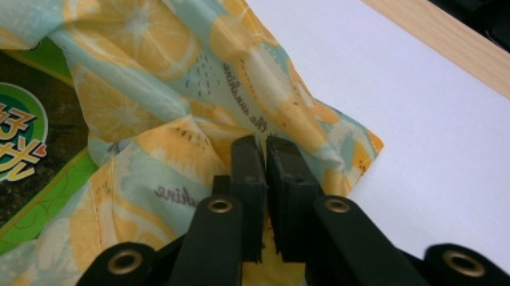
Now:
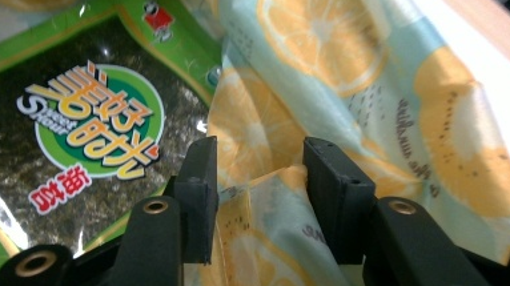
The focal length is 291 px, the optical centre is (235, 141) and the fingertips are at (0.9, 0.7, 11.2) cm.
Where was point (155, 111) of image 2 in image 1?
[37, 115]
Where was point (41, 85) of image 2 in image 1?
out of view
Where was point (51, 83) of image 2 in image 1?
out of view
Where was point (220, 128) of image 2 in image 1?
[92, 119]
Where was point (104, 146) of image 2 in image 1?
out of view
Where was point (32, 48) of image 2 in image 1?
out of view
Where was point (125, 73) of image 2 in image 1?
[1, 87]
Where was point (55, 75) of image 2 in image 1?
out of view
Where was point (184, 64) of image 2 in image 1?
[59, 67]
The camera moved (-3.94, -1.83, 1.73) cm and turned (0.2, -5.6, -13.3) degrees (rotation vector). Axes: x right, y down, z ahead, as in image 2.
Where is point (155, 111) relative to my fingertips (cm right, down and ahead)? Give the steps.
Match in image 1: (37, 115)
Lens distortion: small
Without the rotation = (37, 115) rotated by (-0.2, 5.6, 13.3) degrees = (86, 78)
Parallax in x = 86 - 155 = -69 px
Pixels from centre = 86 - 235 = -149 px
Depth = (focal length * move right - pixels from centre * move ahead) / parallax = (291 * (-3.94) - (-149) * 1.73) / (-69) = (-1146.54 - (-257.77)) / (-69) = -888.77 / (-69) = 12.9 cm
Right of the camera = (x - centre x) * depth / focal length = (155 - 235) * 12.9 / 291 = -3.5 cm
Down from the camera = (y - centre y) * depth / focal length = (111 - 141) * 12.9 / 291 = -1.3 cm
Offset = (right, down, depth) - fingertips = (-3.5, -1.3, 12.9) - (0.9, 0.7, 11.2) = (-4.4, -2.0, 1.7) cm
Would closing now pinch that exact spot? no
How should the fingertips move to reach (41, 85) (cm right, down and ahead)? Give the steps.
Match in image 1: out of view, so can't triangulate
Depth by eye ≈ 12.0 cm
Right of the camera = (x - centre x) * depth / focal length = (41 - 235) * 12.0 / 291 = -8.0 cm
Down from the camera = (y - centre y) * depth / focal length = (85 - 141) * 12.0 / 291 = -2.3 cm
Offset = (right, down, depth) - fingertips = (-8.0, -2.3, 12.0) - (0.9, 0.7, 11.2) = (-8.9, -3.0, 0.8) cm
Would closing now pinch that exact spot? no
